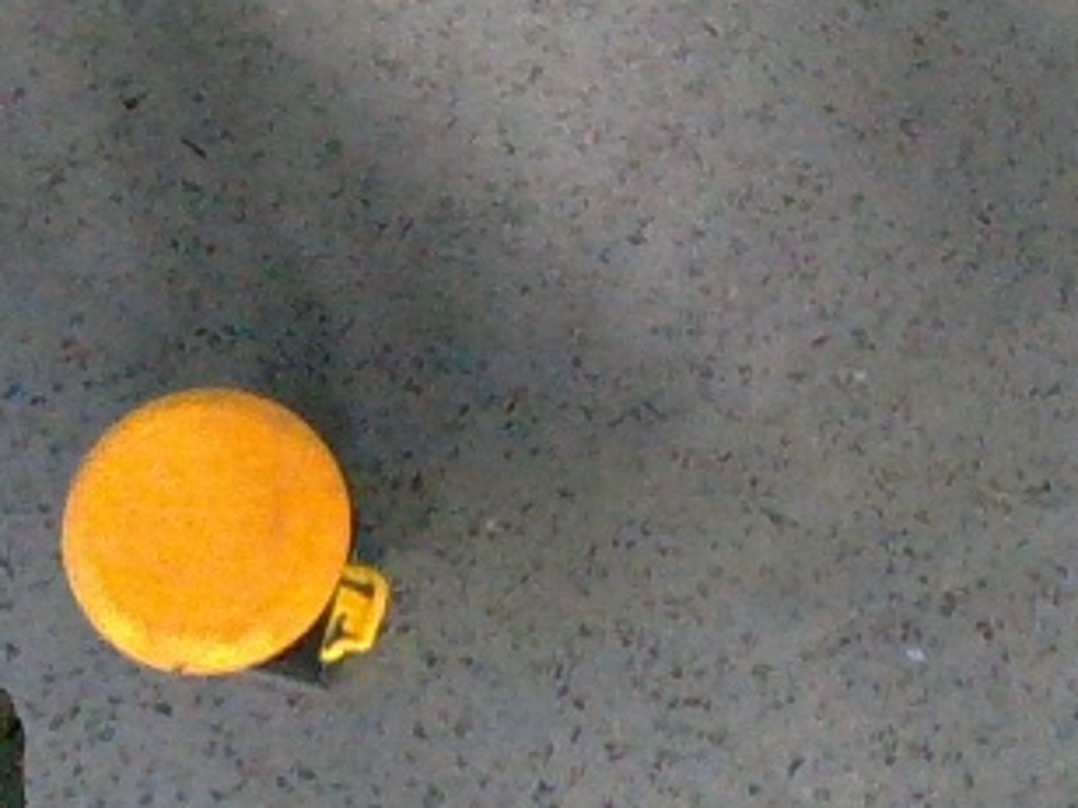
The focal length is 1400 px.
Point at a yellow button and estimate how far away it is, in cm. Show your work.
Pixel: (211, 515)
Edge pixels: (64, 531), (351, 531)
Size in the image = 351 - 64 = 287 px
Physical size ≈ 3.8 cm
Depth = focal length · physical size / size in the image = 1400 · 3.8 / 287 = 18.5 cm
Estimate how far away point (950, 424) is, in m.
0.273
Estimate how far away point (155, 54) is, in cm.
28.3
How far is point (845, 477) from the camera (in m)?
0.269
